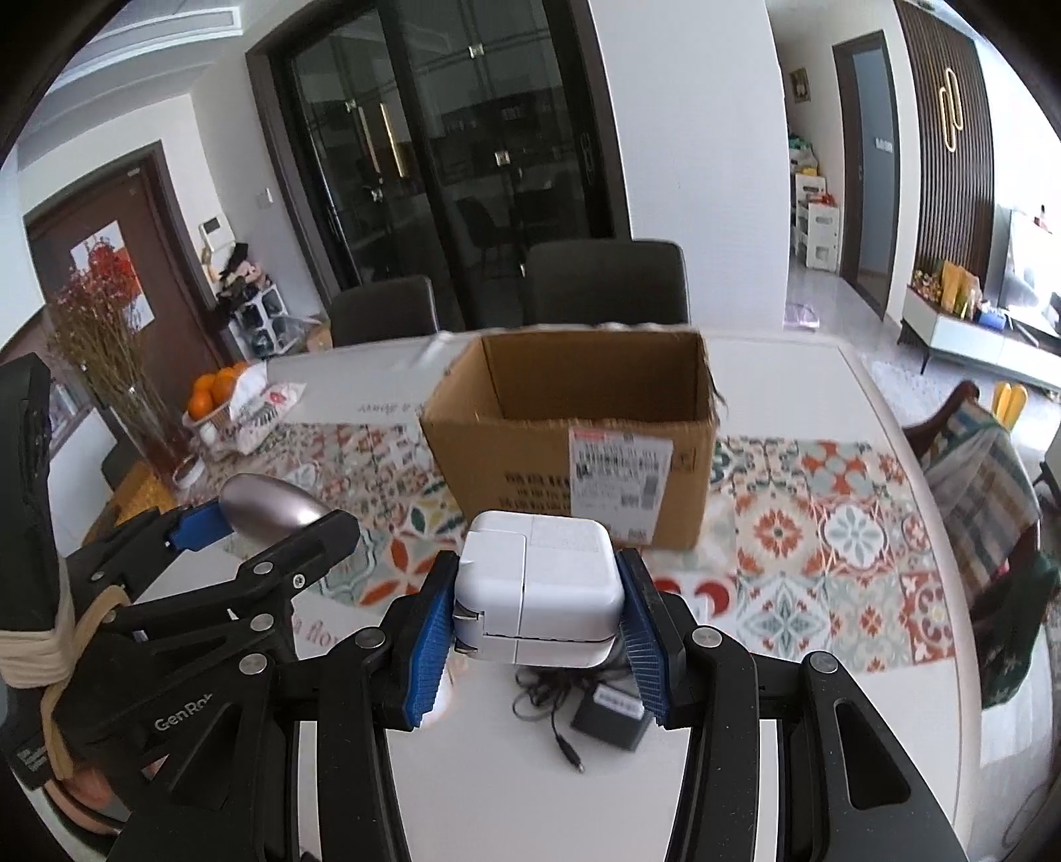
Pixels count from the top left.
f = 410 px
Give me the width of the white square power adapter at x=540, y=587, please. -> About 4.3cm
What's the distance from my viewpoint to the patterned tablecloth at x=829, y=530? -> About 33.6cm
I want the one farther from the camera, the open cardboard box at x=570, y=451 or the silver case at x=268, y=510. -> The open cardboard box
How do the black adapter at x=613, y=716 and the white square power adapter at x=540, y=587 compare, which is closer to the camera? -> The white square power adapter
